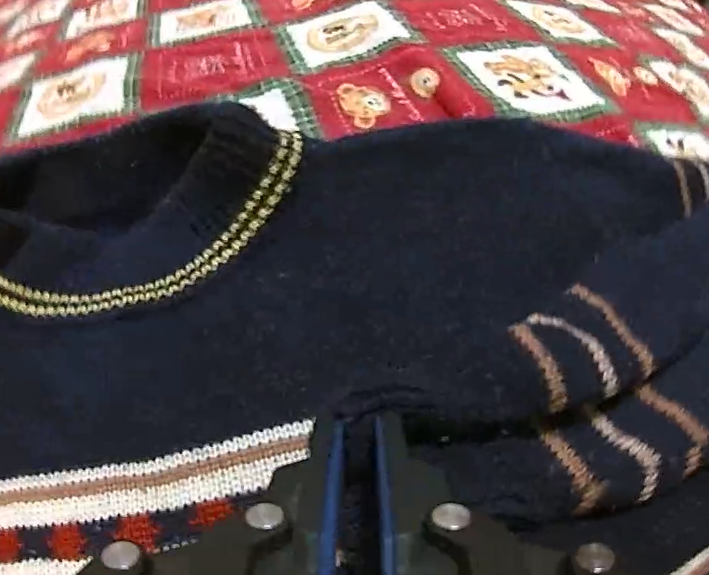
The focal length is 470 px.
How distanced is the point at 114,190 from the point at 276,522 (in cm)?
16.6

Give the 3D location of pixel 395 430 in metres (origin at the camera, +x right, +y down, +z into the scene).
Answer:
(0.010, 0.035, 0.109)

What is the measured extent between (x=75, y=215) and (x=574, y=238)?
0.210 meters

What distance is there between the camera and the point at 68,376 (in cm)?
14.3

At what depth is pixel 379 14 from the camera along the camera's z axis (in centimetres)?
30.9

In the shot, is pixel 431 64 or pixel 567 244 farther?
pixel 431 64

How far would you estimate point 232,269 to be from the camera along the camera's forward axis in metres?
0.174

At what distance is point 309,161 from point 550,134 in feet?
0.365

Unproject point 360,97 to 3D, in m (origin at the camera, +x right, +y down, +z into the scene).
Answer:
(0.003, -0.110, 0.256)

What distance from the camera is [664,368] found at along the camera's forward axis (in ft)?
0.443

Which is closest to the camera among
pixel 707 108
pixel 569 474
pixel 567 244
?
pixel 569 474

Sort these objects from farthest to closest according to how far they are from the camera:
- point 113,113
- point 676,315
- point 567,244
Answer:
point 113,113 → point 567,244 → point 676,315

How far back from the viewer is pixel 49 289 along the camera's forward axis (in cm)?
16.2

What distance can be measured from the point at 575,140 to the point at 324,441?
176mm

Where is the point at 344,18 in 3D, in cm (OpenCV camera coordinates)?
(-0.8, -20.6, 31.4)

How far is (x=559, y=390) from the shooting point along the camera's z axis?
129 mm

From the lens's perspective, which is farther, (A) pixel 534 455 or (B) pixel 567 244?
(B) pixel 567 244

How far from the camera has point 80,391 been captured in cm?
14.0

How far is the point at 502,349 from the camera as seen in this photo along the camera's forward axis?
13.7cm

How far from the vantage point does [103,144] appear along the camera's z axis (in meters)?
0.186

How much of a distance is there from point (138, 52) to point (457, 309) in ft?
1.001

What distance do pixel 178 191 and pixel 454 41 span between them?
8.78 inches

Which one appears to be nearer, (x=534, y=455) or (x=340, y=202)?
(x=534, y=455)
